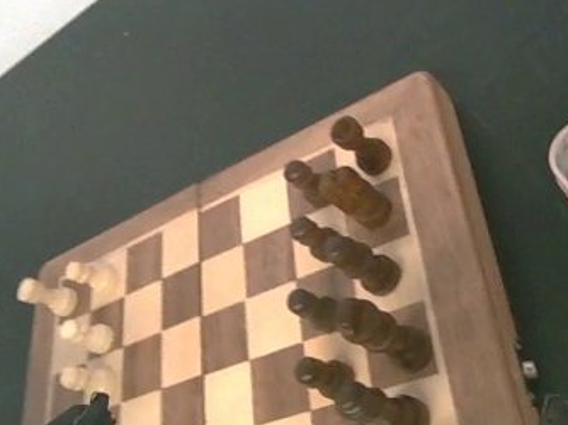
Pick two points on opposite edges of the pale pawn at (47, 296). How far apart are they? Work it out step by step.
True span ≈ 3.4 cm
Opposite edges: (17, 289), (74, 304)
Span in the image = √((74 − 17)² + (304 − 289)²) = 59 px
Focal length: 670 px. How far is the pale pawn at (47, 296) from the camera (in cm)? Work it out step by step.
Depth = focal length × true span ÷ span in the image = 670 × 3.4 ÷ 59 = 38.6 cm
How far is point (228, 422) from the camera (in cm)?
29.9
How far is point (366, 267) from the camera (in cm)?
26.5
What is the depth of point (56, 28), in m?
0.68
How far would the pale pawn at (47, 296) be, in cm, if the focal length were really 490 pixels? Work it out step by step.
Depth = focal length × true span ÷ span in the image = 490 × 3.4 ÷ 59 = 28.2 cm
